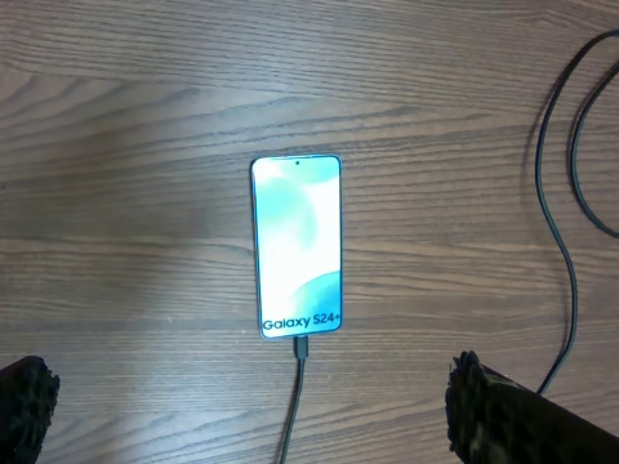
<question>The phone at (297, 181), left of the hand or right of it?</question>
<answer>right</answer>
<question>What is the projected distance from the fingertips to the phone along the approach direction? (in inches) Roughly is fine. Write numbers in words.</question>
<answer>ten inches</answer>
